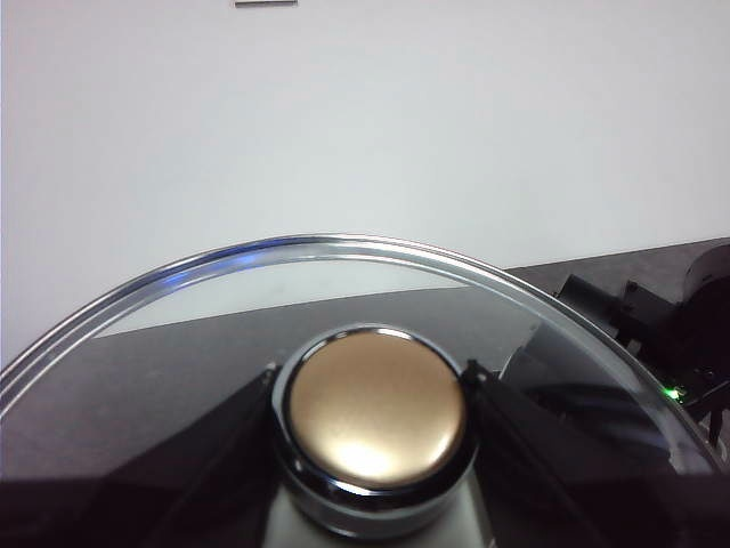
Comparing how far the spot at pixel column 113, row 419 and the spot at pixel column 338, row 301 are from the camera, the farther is the spot at pixel column 338, row 301.
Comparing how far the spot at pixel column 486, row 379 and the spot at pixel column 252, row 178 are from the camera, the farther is the spot at pixel column 252, row 178.
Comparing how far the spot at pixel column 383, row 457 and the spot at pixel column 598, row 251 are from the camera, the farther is the spot at pixel column 598, row 251.
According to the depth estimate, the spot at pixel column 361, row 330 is 0.114 metres from the camera.
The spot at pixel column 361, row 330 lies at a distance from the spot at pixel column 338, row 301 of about 0.677 metres.
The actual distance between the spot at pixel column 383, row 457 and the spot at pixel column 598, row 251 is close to 0.992 metres.
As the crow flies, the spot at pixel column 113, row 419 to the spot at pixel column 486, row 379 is 0.600 metres.
